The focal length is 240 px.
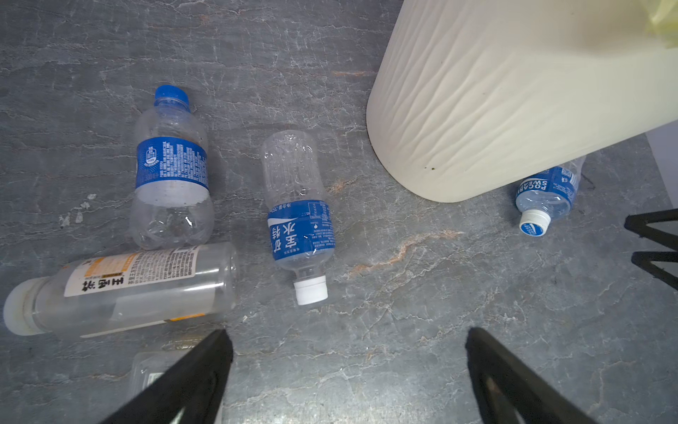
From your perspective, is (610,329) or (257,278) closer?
(257,278)

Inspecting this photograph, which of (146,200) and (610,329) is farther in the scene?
(610,329)

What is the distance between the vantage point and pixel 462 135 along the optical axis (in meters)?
0.210

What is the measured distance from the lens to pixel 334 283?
0.274 m

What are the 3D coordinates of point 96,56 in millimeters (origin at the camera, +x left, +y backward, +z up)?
(289, -278, 166)

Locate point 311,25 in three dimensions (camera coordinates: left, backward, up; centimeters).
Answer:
(4.9, -36.9, 26.6)

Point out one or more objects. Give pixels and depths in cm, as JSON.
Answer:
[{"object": "long bottle", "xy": [124, 290], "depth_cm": 17.9}, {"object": "blue-cap bottle", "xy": [170, 172], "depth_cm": 20.8}, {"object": "floor", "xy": [403, 312], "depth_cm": 28.4}, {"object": "white-cap bottle", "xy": [298, 216], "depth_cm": 22.1}]

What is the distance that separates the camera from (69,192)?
0.236 metres

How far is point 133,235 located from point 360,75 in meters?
0.338

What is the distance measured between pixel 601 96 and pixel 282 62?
0.338 metres

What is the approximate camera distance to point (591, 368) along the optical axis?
32.6cm

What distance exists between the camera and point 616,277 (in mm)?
384

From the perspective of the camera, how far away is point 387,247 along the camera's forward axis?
11.86 inches

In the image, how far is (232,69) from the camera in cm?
31.6

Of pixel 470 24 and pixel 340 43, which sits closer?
pixel 470 24

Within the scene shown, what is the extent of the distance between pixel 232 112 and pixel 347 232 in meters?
0.202

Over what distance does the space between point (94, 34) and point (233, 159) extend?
8.58 inches

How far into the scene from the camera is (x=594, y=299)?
0.361 metres
